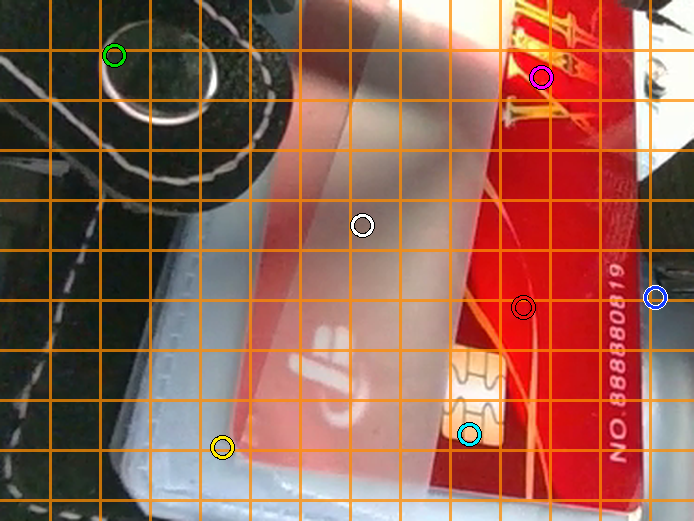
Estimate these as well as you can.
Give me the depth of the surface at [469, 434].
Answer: 9.0cm.
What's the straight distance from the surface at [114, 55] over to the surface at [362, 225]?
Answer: Around 3.1cm.
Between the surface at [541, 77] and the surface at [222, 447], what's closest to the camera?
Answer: The surface at [222, 447], it seems.
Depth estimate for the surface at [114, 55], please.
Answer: I'd estimate 7.6cm.
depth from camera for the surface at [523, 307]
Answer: 9.8cm, roughly.
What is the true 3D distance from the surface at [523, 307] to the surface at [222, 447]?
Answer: Best guess: 4.0cm.
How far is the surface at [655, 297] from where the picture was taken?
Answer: The depth is 11.1cm.
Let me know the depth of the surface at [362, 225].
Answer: Close to 9.2cm.
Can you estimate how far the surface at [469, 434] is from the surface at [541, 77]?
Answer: That's roughly 5.2cm.
